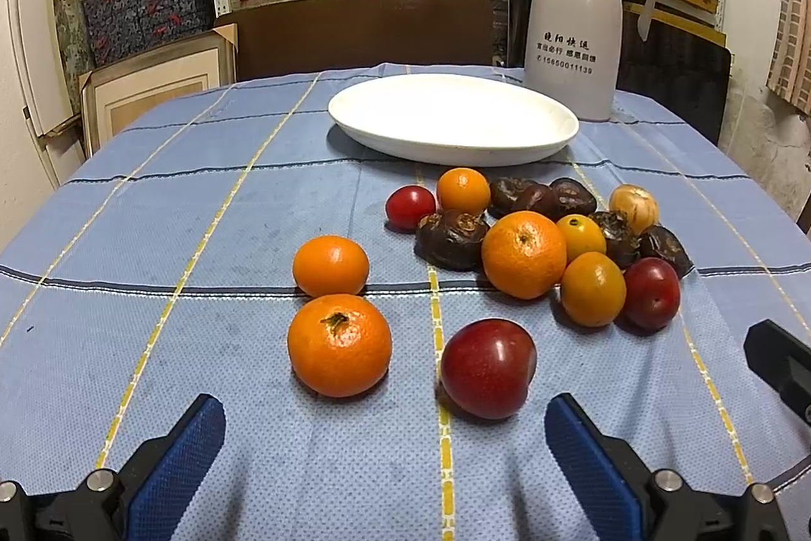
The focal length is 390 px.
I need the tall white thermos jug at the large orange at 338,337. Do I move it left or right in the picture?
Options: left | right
left
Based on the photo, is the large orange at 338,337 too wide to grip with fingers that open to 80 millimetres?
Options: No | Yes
No
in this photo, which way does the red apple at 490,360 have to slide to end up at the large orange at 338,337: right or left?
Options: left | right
left
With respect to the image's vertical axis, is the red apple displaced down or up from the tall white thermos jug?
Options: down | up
down
